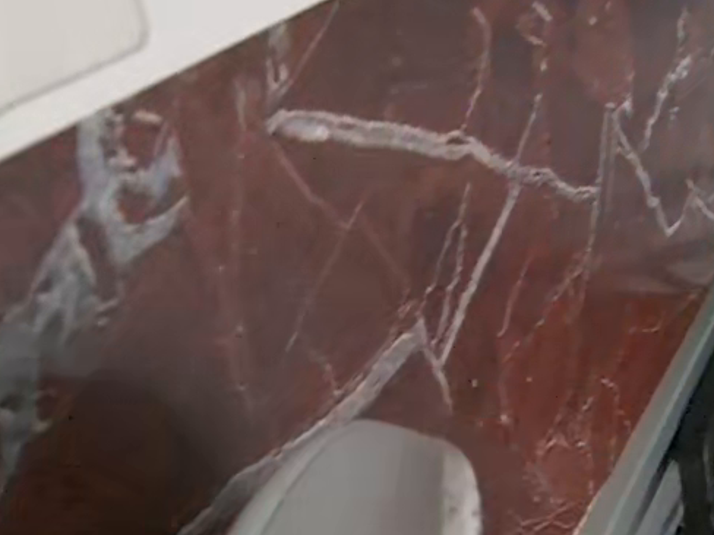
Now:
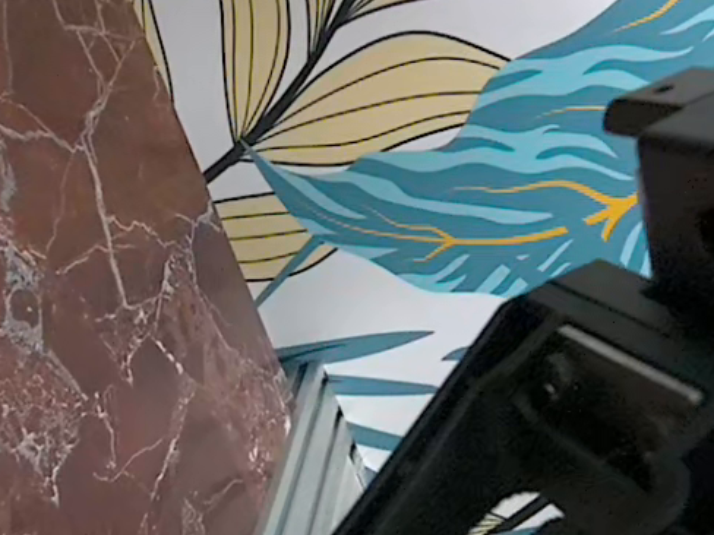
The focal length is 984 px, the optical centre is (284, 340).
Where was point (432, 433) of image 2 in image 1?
moved
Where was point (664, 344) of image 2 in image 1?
moved
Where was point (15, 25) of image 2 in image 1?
out of view
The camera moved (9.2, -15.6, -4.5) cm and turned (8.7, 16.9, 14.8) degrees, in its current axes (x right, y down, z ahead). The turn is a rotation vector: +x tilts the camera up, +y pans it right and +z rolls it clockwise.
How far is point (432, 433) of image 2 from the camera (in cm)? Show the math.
Same point in image 1: it moved, so can't triangulate
Depth by eye ≈ 13.5 cm
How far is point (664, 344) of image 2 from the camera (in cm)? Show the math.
Same point in image 1: it moved, so can't triangulate
Depth by eye ≈ 11.9 cm
